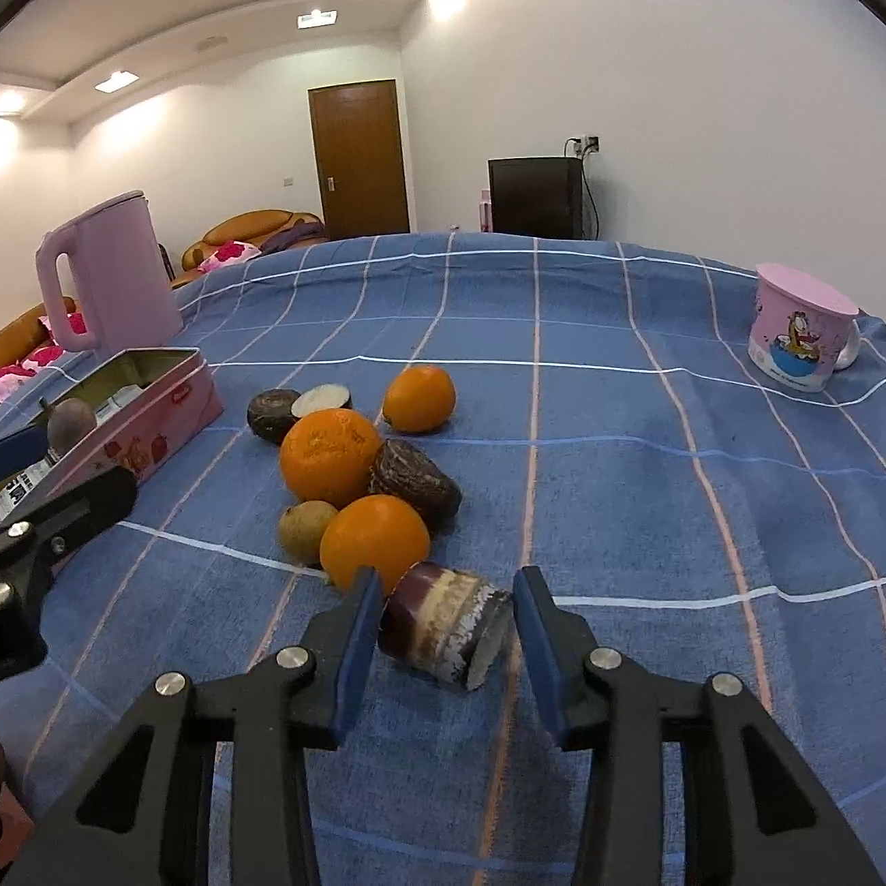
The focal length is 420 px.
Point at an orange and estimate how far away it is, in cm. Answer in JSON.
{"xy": [380, 533], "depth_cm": 13.6}
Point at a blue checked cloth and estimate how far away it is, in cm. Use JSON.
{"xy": [721, 518], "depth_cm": 15.5}
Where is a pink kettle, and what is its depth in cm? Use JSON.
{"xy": [123, 287], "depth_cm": 36.0}
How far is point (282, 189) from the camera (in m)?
3.19
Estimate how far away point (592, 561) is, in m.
0.15
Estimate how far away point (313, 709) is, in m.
0.07
